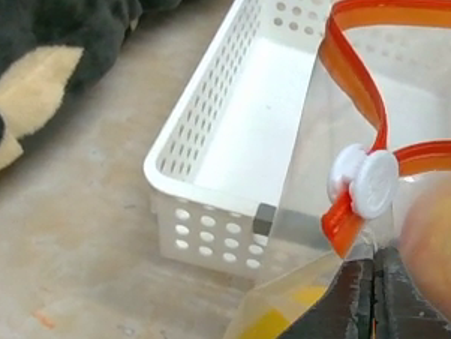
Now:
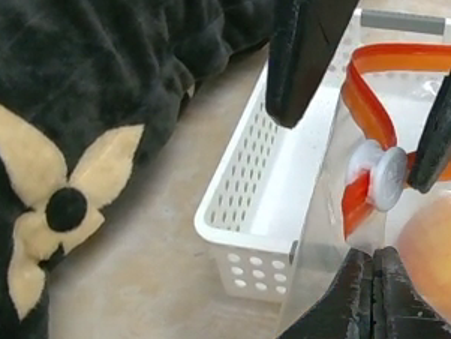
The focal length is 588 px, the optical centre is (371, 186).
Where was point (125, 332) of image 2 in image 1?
[34, 286]
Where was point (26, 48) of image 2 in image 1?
out of view
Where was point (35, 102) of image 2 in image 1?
out of view
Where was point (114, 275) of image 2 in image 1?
[25, 218]
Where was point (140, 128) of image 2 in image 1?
[78, 51]
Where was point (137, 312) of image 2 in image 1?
[50, 265]
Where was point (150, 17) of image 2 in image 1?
out of view
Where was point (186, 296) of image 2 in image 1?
[112, 252]
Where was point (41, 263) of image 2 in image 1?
out of view
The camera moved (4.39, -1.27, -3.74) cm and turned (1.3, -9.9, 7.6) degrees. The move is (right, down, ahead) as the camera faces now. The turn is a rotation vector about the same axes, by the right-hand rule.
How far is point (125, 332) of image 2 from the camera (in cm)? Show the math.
In image 1: (34, 286)
Lens distortion: too large to triangulate
Estimated depth ~ 39.9 cm
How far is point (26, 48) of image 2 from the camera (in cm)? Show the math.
In image 1: out of view, so can't triangulate
Estimated depth ~ 36.5 cm
